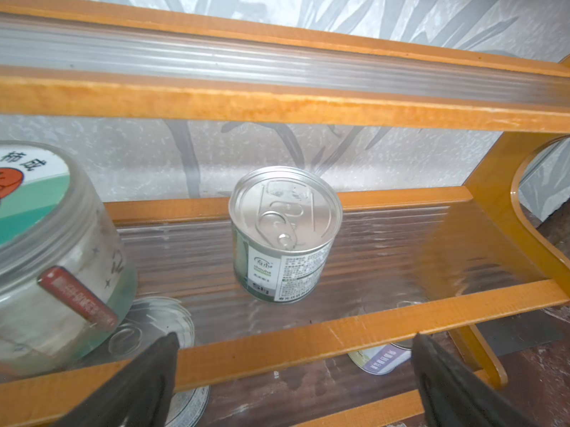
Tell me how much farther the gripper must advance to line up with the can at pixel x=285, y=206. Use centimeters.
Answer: 8.2 centimetres forward.
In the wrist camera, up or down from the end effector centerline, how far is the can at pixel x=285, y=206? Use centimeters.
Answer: Shift 1.9 centimetres up to line up.
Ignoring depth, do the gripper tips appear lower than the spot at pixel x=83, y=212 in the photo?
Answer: Yes.
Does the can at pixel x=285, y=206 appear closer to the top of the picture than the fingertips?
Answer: Yes.
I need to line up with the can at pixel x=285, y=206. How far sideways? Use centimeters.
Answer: 0.5 centimetres left.
